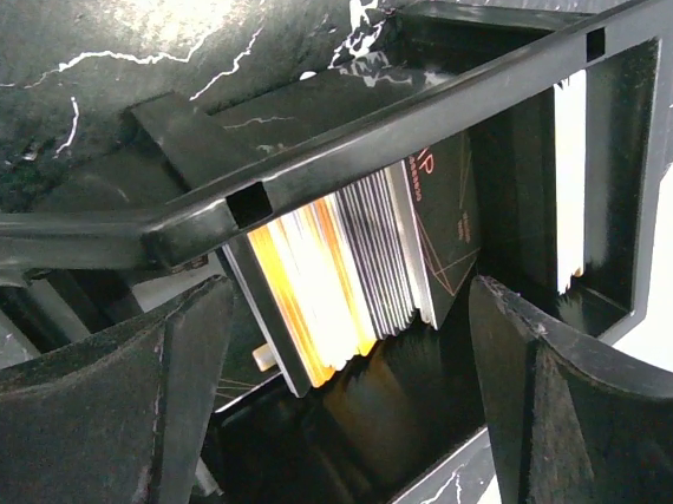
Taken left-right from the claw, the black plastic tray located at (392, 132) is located 1.1 centimeters to the right.
